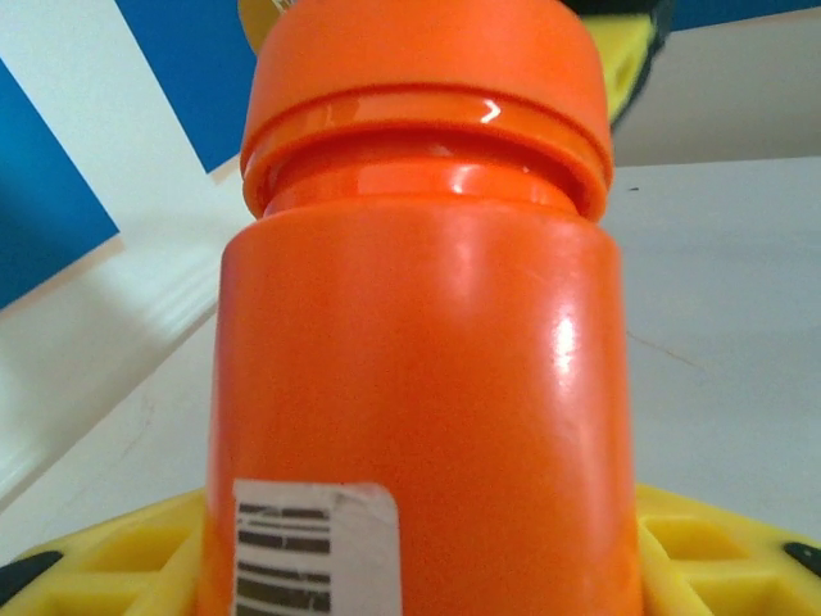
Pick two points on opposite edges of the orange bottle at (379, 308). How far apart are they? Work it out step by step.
Physical span ~ 5.0 cm
Endpoints: (220, 308), (622, 308)
Apparent span = 622 - 220 = 402 px
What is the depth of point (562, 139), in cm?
6.1
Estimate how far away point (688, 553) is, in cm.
6.7
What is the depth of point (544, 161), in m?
0.062
